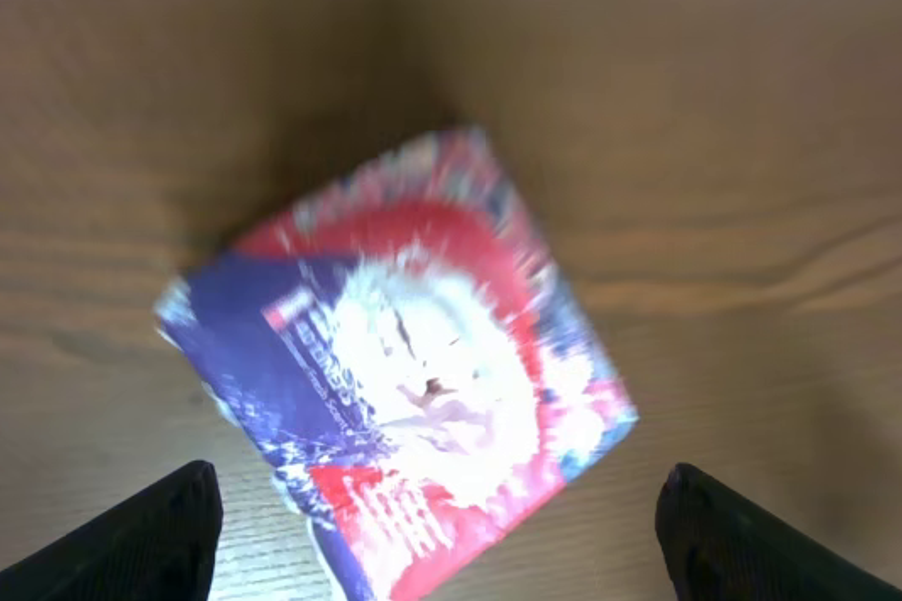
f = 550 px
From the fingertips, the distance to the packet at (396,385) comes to 71 millimeters.
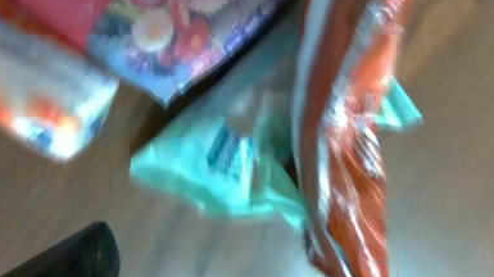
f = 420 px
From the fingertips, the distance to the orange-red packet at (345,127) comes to 64 millimeters.
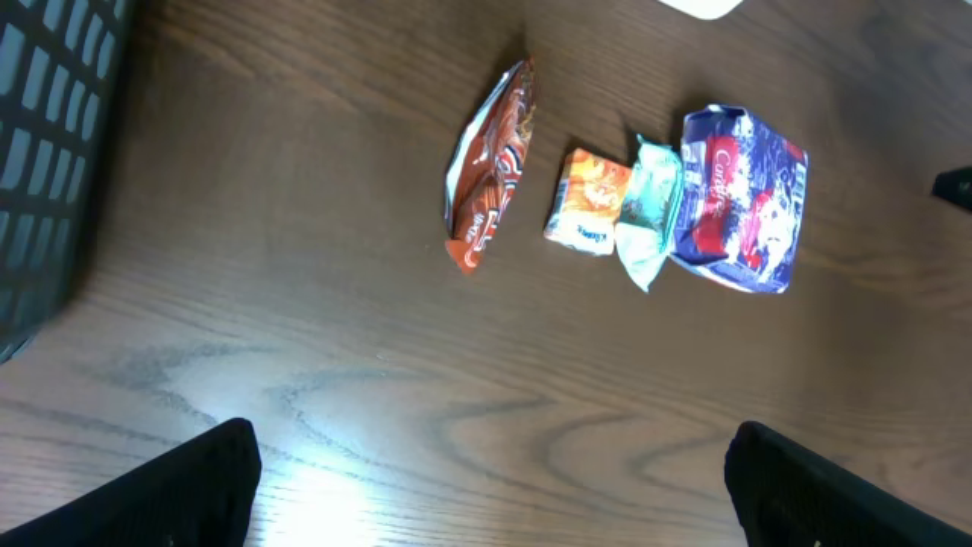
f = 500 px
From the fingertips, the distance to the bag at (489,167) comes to 302 millimeters.
